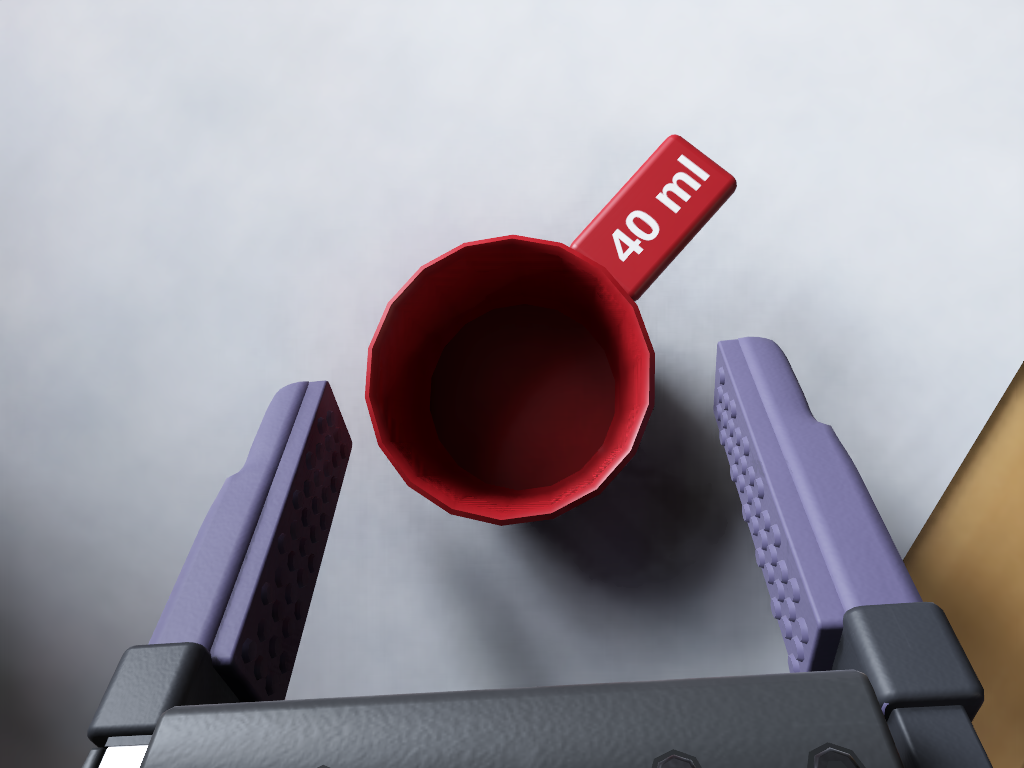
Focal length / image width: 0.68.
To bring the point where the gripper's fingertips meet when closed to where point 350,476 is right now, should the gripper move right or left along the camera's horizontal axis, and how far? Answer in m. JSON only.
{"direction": "left", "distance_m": 0.037}

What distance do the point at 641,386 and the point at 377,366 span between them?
0.047 m

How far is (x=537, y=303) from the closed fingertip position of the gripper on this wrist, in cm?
2.9

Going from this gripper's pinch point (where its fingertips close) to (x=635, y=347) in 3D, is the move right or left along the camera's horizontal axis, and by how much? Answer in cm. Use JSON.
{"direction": "right", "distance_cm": 2.0}

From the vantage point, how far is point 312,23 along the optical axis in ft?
0.563

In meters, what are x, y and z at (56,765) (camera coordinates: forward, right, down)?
(0.152, -0.098, 0.082)

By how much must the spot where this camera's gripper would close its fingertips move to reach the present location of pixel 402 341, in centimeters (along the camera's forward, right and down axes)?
(0.5, -2.3, -1.0)

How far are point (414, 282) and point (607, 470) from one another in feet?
0.158

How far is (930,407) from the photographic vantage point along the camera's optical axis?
0.143m

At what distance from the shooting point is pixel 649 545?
145mm

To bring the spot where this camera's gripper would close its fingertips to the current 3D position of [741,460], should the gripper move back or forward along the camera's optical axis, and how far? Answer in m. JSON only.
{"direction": "back", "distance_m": 0.022}

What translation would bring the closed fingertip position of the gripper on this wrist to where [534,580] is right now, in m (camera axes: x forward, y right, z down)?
(0.016, 0.003, 0.039)

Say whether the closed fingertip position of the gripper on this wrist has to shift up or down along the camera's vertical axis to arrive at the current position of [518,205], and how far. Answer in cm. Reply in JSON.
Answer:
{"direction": "up", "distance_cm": 4.2}

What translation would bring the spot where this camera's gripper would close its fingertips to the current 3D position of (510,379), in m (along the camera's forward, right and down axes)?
(0.021, -0.002, -0.003)

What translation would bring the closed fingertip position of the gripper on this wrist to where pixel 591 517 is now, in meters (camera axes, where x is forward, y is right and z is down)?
(0.017, 0.015, 0.026)

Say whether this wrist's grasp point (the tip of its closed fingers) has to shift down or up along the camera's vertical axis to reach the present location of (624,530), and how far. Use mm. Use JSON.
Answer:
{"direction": "down", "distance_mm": 28}

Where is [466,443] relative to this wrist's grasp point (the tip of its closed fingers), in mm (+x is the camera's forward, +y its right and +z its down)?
(20, -12, 11)

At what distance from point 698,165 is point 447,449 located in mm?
75

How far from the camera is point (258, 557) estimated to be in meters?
0.098

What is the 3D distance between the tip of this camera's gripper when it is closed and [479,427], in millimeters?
23
